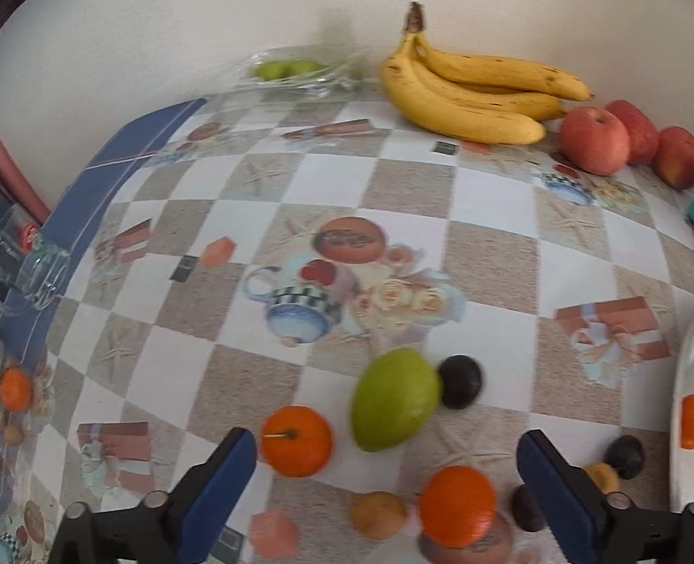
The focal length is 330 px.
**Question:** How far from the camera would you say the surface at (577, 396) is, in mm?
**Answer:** approx. 147 mm

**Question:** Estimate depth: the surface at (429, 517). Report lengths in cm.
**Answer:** approx. 10.8 cm

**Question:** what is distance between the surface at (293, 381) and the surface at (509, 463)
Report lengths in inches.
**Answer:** approx. 5.1 in

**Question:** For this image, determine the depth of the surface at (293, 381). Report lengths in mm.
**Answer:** approx. 181 mm

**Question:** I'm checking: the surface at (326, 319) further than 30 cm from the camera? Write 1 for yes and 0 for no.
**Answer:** 0

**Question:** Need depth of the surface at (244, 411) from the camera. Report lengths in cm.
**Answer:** approx. 17.5 cm

